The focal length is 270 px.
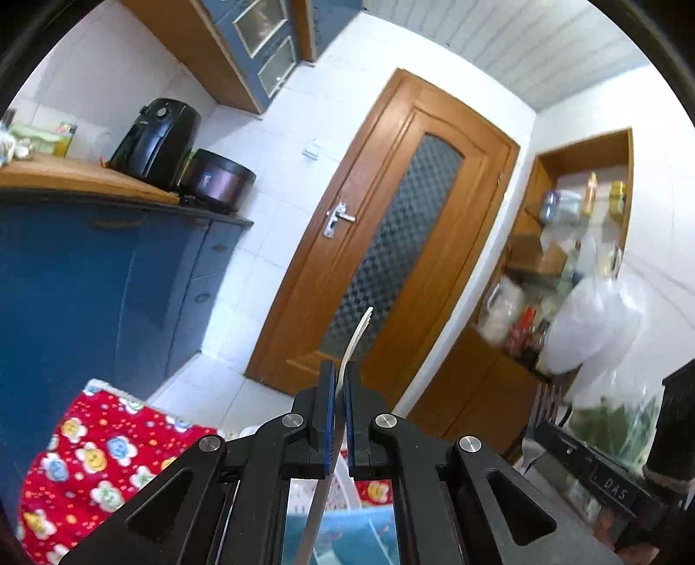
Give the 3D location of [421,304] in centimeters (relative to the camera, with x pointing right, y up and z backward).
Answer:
(41.4, -3.6, -135.7)

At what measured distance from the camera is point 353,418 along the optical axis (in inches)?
3.18

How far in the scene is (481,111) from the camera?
113.4 centimetres

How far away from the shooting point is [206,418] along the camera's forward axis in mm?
965

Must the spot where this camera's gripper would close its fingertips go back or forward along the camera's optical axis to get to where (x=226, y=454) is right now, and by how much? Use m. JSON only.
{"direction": "back", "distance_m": 0.065}

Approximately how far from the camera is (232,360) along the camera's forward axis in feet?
4.560

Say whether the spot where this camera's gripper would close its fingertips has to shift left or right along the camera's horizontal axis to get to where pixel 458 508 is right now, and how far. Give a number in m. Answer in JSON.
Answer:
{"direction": "right", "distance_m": 0.032}

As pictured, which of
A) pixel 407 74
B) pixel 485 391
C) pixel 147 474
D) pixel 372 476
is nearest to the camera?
pixel 372 476

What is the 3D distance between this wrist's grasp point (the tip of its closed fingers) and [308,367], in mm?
1313

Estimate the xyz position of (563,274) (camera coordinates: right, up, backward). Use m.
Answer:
(0.967, 0.103, -0.879)

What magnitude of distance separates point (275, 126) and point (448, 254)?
1.120 m

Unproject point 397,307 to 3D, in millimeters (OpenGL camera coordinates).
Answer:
(282, -47, -1352)

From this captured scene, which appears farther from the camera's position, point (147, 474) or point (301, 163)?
point (301, 163)

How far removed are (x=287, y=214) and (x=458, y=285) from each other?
955mm

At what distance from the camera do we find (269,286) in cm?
131.2

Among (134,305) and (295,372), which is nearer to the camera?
(134,305)

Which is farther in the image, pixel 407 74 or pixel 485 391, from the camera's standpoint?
pixel 407 74

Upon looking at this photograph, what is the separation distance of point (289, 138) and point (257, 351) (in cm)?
111.2

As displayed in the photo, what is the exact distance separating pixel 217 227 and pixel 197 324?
51.2 centimetres

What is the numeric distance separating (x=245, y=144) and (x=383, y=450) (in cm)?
145.5

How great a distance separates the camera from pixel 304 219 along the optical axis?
4.110ft

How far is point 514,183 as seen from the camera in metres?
1.235

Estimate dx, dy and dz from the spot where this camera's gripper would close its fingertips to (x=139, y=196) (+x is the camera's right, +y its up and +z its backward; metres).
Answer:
(-0.413, 0.242, -0.271)

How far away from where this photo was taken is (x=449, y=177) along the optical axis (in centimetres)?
122.2

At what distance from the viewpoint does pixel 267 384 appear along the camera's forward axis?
4.595ft

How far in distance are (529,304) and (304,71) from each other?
5.312ft

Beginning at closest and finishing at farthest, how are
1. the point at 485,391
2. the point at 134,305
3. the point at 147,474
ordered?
the point at 147,474 < the point at 134,305 < the point at 485,391
